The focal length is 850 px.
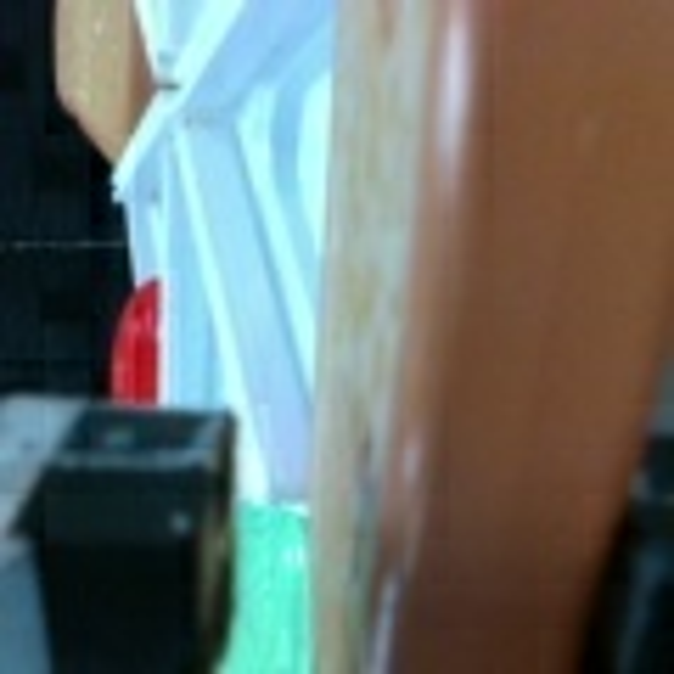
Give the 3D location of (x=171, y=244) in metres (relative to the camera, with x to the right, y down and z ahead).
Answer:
(-0.043, -0.026, 0.188)

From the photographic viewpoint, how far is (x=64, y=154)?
1.994ft

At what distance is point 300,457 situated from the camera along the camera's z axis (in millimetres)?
136

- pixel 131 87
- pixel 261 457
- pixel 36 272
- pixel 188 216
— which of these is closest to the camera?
pixel 261 457

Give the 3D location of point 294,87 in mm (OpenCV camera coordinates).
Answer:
(-13, -50, 154)

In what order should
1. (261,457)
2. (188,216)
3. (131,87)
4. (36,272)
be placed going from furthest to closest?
(36,272) → (131,87) → (188,216) → (261,457)

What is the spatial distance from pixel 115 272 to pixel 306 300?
548 mm

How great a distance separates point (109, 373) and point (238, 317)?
57.8 cm

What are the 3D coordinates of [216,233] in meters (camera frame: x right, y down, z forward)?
(-0.027, -0.024, 0.155)

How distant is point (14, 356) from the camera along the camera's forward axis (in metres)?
0.657

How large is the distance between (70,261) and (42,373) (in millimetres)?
94

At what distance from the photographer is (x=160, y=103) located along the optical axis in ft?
0.613

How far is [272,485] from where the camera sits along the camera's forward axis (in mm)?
133

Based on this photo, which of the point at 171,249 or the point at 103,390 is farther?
the point at 103,390

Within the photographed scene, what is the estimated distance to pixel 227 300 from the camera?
148 millimetres

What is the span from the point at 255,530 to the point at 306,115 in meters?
0.092

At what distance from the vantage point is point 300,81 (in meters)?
0.152

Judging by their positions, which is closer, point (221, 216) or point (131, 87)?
point (221, 216)

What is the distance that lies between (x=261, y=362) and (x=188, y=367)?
0.065 m

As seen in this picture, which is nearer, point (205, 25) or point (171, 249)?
point (205, 25)

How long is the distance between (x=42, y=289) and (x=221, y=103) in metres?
0.526

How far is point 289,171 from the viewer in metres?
0.161

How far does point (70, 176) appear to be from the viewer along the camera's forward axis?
2.025 ft
